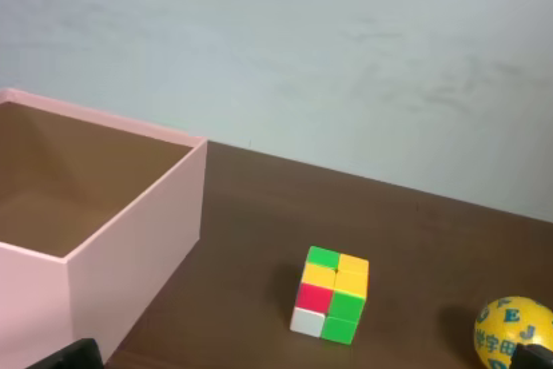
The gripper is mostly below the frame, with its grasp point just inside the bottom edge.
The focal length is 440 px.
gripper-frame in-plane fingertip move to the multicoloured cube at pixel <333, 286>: right: 1 cm, down: 12 cm
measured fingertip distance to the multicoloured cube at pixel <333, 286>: 22 cm
